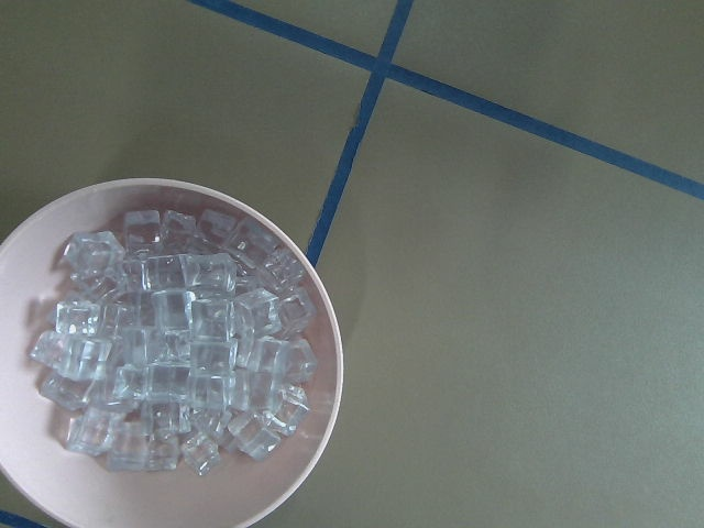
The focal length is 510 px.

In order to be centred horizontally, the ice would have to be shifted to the right.
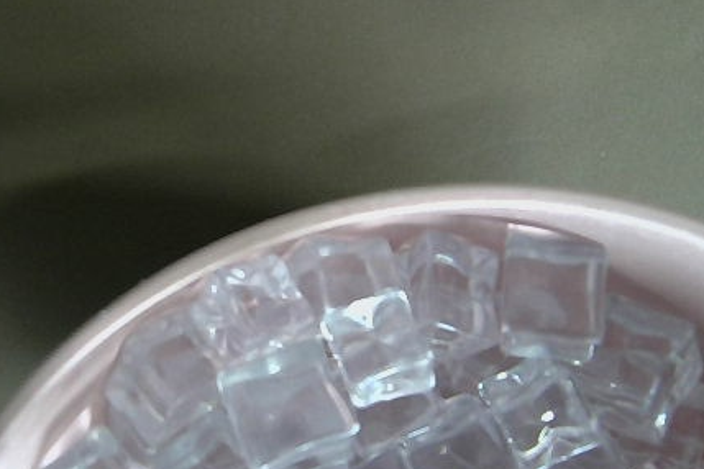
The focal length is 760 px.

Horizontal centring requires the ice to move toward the left.
